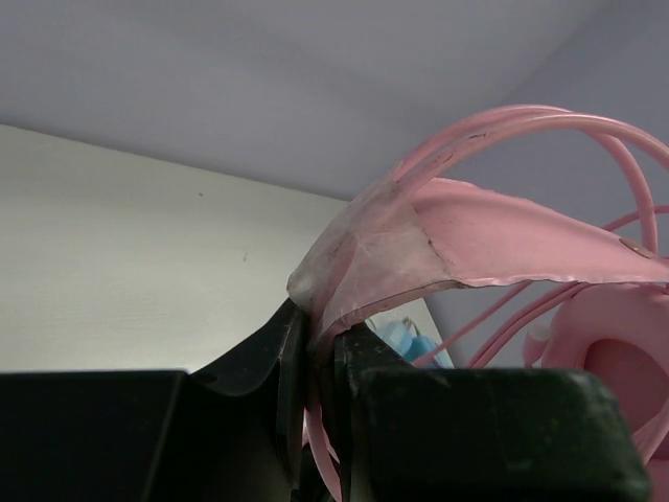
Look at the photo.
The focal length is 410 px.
Is the spot at (164, 39) or is the spot at (562, 37) the farther one from the camera? Use a full sentence.
Looking at the spot at (164, 39) and the spot at (562, 37), the one further back is the spot at (562, 37).
Depth of the spot at (541, 44) from the viewer? Answer in centimetres. No need to be exact. Use a full sentence.
The distance between the lens and the spot at (541, 44) is 75 cm.
Pick the farther one: the spot at (648, 370) or the spot at (198, 256). Use a full sentence.
In this photo, of the spot at (648, 370) and the spot at (198, 256), the more distant one is the spot at (198, 256).
Say the depth of the spot at (255, 195). Answer in centimetres. No need to be exact. Use a full sentence.
In camera coordinates, the spot at (255, 195) has a depth of 79 cm.
